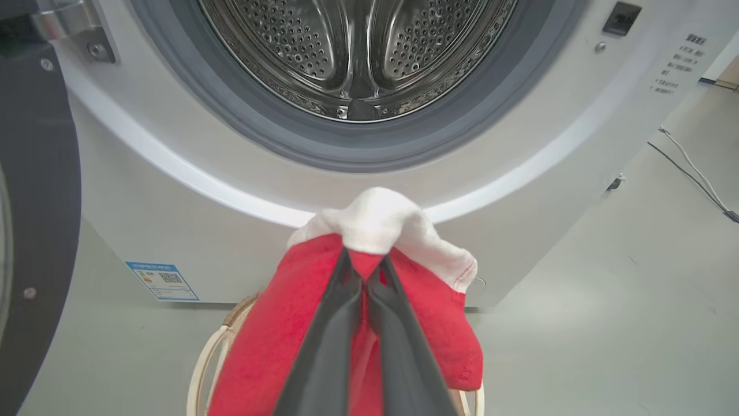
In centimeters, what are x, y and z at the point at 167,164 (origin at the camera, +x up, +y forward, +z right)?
(5.4, 24.8, -18.1)

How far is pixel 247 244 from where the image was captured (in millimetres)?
324

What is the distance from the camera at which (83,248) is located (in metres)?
0.50

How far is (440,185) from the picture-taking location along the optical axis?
29.4 centimetres

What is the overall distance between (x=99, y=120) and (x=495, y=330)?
582 millimetres

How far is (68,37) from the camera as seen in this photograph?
0.17 meters

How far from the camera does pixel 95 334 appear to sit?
1.319 ft

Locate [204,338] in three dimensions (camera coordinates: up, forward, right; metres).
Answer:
(-0.172, 0.421, -0.250)

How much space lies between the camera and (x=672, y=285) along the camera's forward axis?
0.62 metres

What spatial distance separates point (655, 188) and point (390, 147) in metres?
1.17

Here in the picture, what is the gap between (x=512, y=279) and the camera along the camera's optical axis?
0.42 metres

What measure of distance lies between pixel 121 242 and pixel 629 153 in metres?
0.54

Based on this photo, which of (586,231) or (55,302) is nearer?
(55,302)

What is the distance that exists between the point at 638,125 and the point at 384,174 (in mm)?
228

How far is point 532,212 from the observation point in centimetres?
30.9

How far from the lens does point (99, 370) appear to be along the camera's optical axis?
0.37 meters

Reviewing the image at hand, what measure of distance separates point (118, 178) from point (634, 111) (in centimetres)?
45.5

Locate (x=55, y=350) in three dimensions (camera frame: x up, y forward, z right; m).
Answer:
(-0.180, 0.379, -0.451)

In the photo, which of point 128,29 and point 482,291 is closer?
point 128,29

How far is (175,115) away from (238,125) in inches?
2.05

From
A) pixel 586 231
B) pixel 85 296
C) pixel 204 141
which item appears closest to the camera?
pixel 204 141

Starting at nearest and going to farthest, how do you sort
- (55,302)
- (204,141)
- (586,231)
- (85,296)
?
(55,302) → (204,141) → (85,296) → (586,231)
